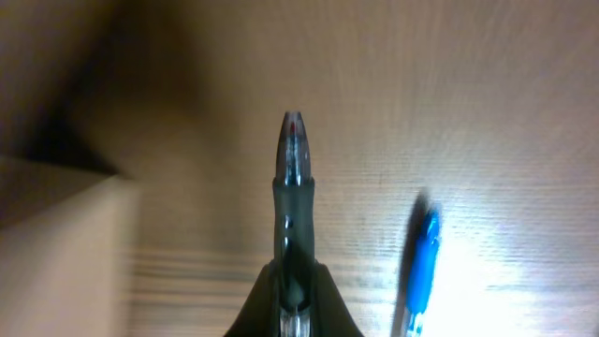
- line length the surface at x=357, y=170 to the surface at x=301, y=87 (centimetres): 5
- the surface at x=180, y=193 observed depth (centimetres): 15
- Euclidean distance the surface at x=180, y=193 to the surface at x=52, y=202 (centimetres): 7
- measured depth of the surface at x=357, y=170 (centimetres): 15
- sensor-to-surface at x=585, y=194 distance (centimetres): 15
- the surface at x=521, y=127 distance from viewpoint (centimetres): 14
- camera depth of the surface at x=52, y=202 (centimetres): 15
